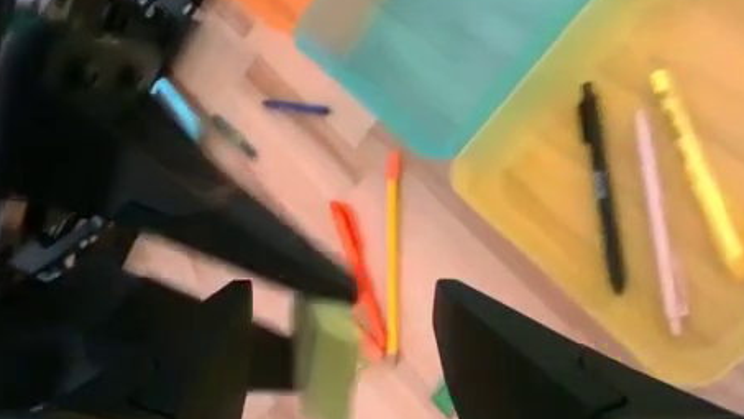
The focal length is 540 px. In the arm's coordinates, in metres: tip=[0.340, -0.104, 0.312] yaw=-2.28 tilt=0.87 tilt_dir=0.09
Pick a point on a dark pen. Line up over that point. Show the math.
Dark pen: pixel (588, 105)
Going straight down, the gripper lands at: (633, 311)
Offset right in the picture ≈ -0.009 m
Offset up in the picture ≈ 0.139 m
Picture right, in the arm's axes = (cos(yaw), sin(yaw)) = (cos(-2.28), sin(-2.28)) = (-0.651, -0.759)
Picture up, in the arm's axes = (-sin(yaw), cos(yaw)) = (0.759, -0.651)
Move = offset right * picture right + offset up * picture up = -0.009 * (-0.651, -0.759) + 0.139 * (0.759, -0.651) = (0.111, -0.084) m
Goal = tip + move = (0.340, -0.104) + (0.111, -0.084) = (0.451, -0.188) m
Distance to move = sqrt(0.111^2 + (-0.084)^2) = 0.139 m
Lined up to begin with (within 0.02 m)? 0.139 >= 0.02, so no
